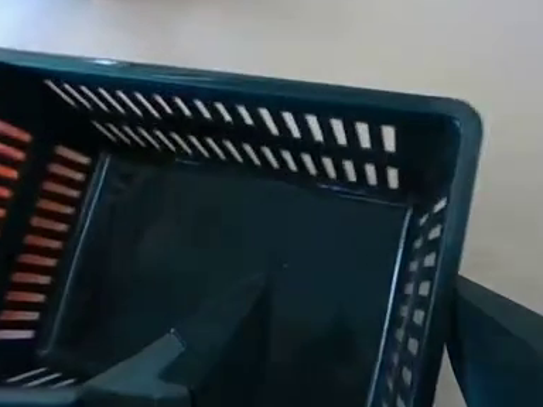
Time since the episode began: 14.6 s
Which would the camera see as farther away: the surface at (333,349) or the surface at (352,55)? Use a full sentence. When the surface at (333,349) and the surface at (352,55) are compared by camera distance, the farther is the surface at (352,55).
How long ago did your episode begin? 14.6 seconds ago
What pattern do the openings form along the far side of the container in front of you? Two rows of slots
does the surface at (163,214) sit further than 9.1 inches away from the lens No
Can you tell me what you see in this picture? I see an empty-looking dark plastic basket with slotted sides on a pale surface, with dark gripper parts at the bottom and right edges.
does the black basket at (241,223) sit further than 10 inches away from the lens No
